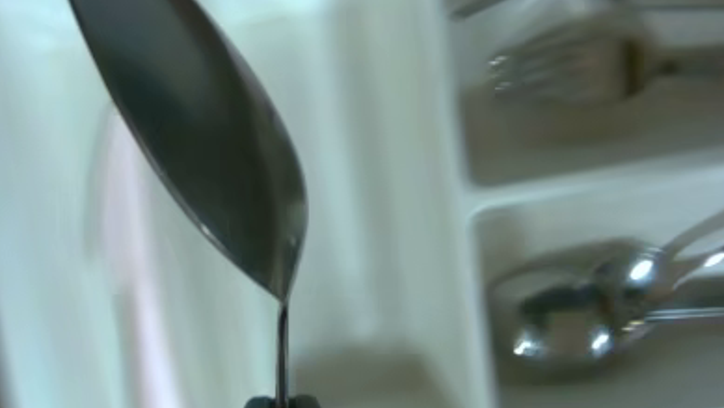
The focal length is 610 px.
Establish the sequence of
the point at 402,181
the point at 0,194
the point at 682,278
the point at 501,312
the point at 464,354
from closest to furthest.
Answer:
the point at 0,194 < the point at 464,354 < the point at 402,181 < the point at 501,312 < the point at 682,278

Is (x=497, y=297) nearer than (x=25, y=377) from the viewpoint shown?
No

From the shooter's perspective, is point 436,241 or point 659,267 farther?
point 659,267

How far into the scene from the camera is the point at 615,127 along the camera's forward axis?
0.910 feet

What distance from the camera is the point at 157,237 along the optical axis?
0.254m

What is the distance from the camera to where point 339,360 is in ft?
0.894

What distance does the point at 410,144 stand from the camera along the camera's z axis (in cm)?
24.4

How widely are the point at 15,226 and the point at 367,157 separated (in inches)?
5.69

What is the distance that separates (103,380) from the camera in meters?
0.254

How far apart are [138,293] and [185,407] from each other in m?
0.055

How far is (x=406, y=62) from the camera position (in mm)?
239

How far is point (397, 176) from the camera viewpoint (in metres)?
0.261

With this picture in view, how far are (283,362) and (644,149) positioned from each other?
175 mm

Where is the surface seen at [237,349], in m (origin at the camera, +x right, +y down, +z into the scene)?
(-0.056, 0.065, 0.264)

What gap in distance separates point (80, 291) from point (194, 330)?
0.172ft

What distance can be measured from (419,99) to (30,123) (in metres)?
0.160

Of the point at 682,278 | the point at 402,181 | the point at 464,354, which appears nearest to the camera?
the point at 464,354

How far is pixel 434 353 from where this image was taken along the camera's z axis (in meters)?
0.258

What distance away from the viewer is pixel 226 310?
0.262 meters

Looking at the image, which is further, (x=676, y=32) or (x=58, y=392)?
(x=676, y=32)

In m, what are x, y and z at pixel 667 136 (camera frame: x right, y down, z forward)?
(0.128, -0.028, 0.273)

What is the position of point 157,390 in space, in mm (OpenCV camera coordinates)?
(-91, 83, 258)

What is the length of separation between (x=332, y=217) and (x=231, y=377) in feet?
0.277
